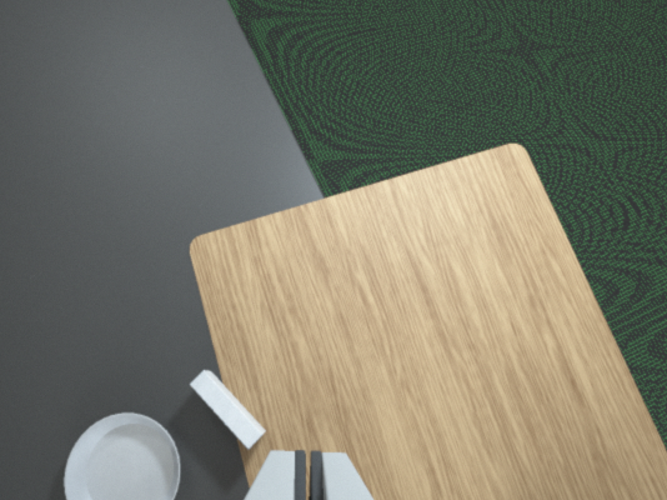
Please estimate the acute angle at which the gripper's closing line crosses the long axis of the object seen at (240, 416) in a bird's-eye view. ~43 degrees
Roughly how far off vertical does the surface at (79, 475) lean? ~29 degrees
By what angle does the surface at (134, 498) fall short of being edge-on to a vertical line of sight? ~90 degrees
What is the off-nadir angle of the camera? ~14 degrees
